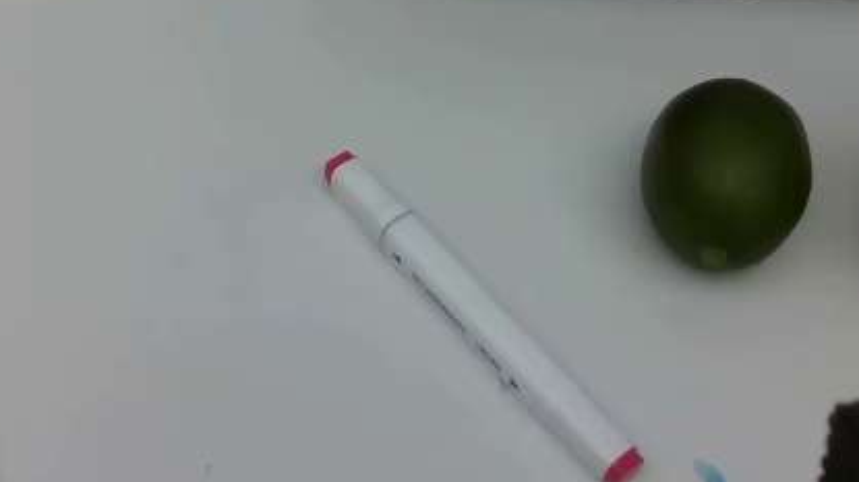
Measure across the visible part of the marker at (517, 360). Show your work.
True size ≈ 15.8 cm
Edges: (328, 161), (628, 478)
Size in the image = sqrt((628 - 328)^2 + (478 - 161)^2) = 436 px
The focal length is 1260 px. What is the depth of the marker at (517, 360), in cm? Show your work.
Distance = focal length * true size / size in the image = 1260 * 15.8 / 436 = 45.7 cm
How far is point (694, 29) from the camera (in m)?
0.565
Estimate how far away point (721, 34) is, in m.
0.565
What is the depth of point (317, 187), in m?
0.487
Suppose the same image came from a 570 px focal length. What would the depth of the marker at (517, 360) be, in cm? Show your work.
Distance = focal length * true size / size in the image = 570 * 15.8 / 436 = 20.7 cm
